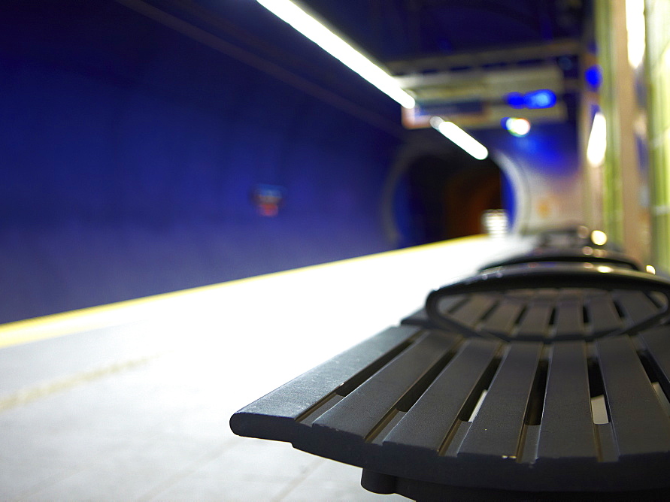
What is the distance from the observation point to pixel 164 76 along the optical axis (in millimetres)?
8527

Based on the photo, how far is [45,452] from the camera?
2281 millimetres

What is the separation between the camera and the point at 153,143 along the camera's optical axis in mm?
8849

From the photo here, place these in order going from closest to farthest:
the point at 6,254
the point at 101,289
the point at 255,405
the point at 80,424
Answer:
the point at 255,405 → the point at 80,424 → the point at 6,254 → the point at 101,289

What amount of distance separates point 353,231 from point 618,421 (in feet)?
53.8

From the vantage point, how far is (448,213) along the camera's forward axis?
3060 centimetres

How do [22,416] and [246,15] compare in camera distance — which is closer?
[22,416]

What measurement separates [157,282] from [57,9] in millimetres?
4121

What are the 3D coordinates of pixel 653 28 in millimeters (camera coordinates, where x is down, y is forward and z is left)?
(-1303, 3552, -1863)

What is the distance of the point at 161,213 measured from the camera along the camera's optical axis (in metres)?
9.29

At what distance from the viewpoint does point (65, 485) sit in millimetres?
1967

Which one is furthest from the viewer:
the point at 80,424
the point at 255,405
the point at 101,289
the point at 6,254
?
the point at 101,289

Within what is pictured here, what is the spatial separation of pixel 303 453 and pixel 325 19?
545 cm

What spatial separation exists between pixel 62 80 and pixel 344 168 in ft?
32.9

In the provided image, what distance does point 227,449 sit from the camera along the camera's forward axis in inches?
88.6

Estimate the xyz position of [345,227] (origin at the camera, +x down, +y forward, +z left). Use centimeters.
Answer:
(-65, 1662, -29)

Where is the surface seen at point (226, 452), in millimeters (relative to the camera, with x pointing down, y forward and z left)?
(749, 2220, 402)

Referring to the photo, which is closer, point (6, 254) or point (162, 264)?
point (6, 254)

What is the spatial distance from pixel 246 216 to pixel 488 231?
29.0 meters

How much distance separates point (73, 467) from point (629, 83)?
5332 millimetres

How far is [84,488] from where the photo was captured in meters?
1.93

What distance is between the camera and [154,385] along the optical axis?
3.28m

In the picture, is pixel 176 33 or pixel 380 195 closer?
pixel 176 33
